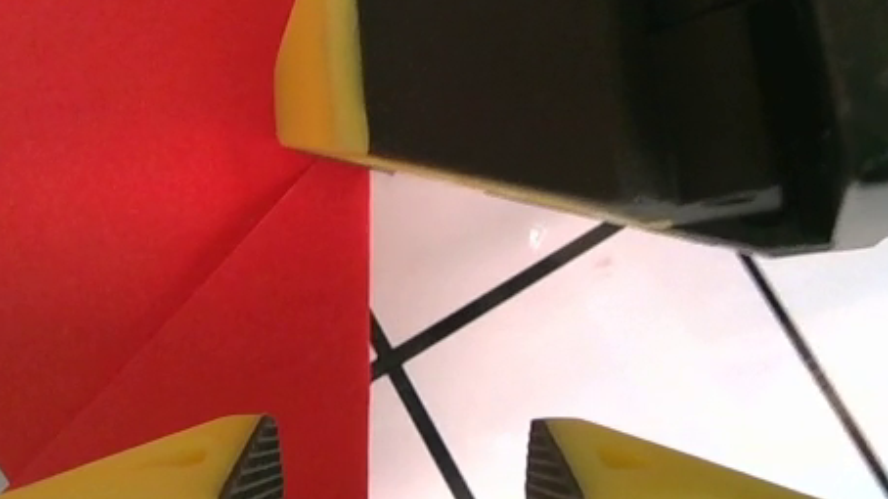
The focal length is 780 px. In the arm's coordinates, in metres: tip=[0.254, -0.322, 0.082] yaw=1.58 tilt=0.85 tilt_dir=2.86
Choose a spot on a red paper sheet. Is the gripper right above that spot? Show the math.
Red paper sheet: at (26, 122)
Going straight down, the gripper lands at: (296, 451)
Offset right in the picture ≈ -0.060 m
Offset up in the picture ≈ 0.065 m
Picture right, in the arm's axes = (cos(yaw), sin(yaw)) = (cos(1.58), sin(1.58)) = (-0.009, 1.000)
Picture up, in the arm's axes = (-sin(yaw), cos(yaw)) = (-1.000, -0.009)
Move = offset right × picture right + offset up × picture up = -0.060 × (-0.009, 1.000) + 0.065 × (-1.000, -0.009) = (-0.064, -0.061) m
Target = tip + move = (0.254, -0.322) + (-0.064, -0.061) = (0.190, -0.383) m
Distance to move = √((-0.064)² + (-0.061)²) = 0.088 m
Lined up (within 0.02 m)? 0.088 ≥ 0.02, so no
